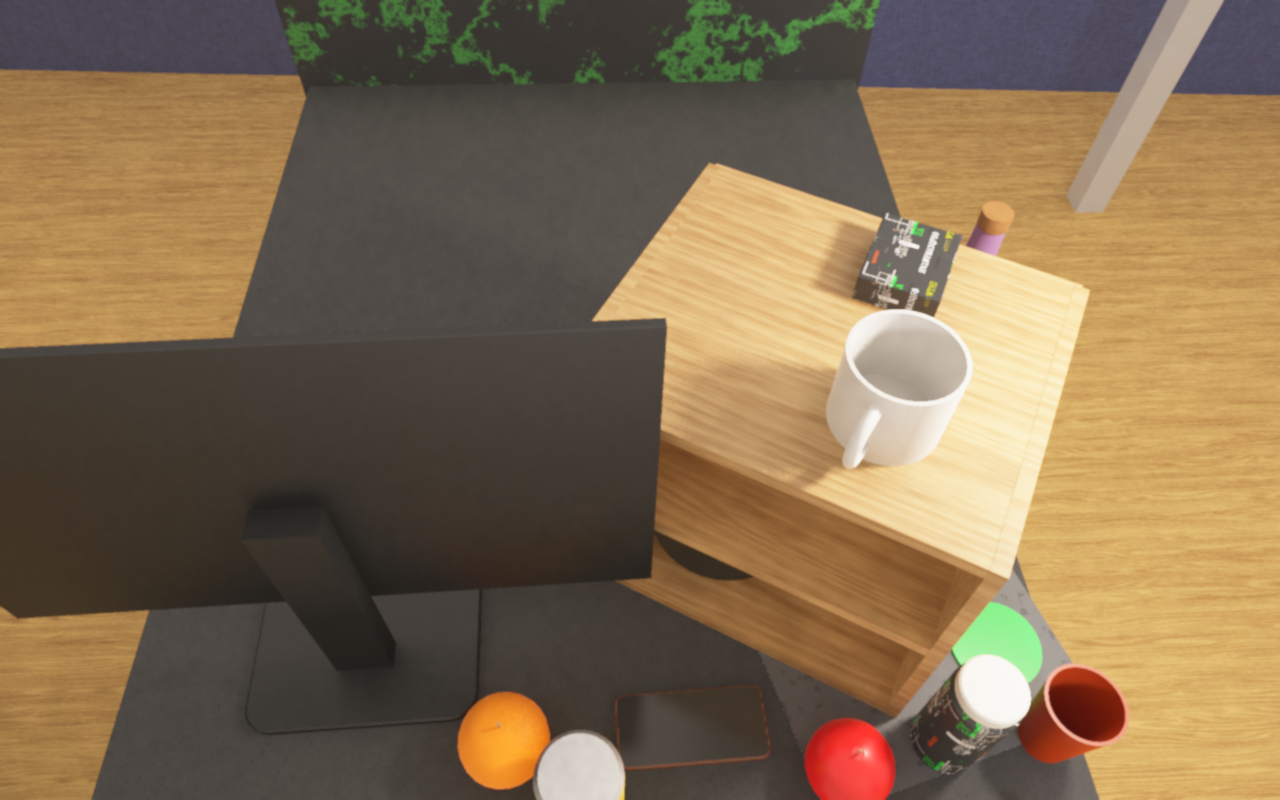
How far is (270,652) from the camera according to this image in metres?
0.863

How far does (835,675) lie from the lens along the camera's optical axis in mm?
855

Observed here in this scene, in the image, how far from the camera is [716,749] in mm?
817

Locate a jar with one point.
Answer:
(970,714)

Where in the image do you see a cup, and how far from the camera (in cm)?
(1077, 711), 81.7 cm

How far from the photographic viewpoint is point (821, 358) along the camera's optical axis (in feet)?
2.345

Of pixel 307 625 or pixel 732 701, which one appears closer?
pixel 307 625

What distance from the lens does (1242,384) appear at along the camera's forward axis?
7.327 feet

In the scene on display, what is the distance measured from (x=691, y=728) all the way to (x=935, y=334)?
438 millimetres

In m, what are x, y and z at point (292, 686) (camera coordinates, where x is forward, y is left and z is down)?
(0.843, 0.336, 0.277)

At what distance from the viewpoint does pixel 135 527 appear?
663 mm

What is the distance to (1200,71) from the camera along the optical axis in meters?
2.938

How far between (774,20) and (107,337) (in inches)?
73.49

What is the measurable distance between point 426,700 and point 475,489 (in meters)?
0.297

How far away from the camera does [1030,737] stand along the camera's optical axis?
2.649ft

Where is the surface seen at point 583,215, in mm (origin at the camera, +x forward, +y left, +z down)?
(1273, 82, -269)

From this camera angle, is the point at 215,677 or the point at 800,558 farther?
the point at 215,677

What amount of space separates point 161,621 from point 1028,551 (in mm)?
1710

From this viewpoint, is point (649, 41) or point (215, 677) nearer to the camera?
point (215, 677)
